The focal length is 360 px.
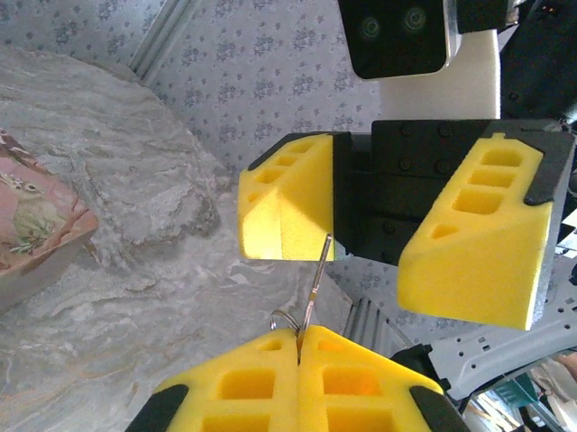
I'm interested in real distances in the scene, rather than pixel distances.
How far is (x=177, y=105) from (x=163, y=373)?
63.8cm

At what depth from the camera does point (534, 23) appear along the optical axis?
176 millimetres

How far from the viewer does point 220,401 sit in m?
0.06

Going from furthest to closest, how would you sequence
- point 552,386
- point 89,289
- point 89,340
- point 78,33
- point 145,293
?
point 552,386 → point 78,33 → point 145,293 → point 89,289 → point 89,340

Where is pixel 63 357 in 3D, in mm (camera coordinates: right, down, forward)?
(-200, 123, 305)

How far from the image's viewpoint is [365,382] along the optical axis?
0.07 meters

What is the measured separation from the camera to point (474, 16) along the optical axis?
0.415 feet

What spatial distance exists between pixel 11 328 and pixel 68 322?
43mm

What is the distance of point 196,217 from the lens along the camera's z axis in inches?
22.43

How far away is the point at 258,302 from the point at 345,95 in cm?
43.9

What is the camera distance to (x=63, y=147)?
0.47 meters

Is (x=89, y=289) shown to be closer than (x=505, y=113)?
No

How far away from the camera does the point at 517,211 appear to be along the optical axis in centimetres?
8.4

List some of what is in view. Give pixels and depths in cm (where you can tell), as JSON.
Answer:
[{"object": "key", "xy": [320, 269]}, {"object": "desk", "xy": [116, 225], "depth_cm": 44.5}]

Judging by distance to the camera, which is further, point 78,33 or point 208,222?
point 78,33

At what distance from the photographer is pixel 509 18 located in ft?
0.42

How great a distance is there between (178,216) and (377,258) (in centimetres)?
42.7

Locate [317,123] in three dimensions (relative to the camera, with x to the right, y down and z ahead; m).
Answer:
(0.052, -0.194, 0.738)
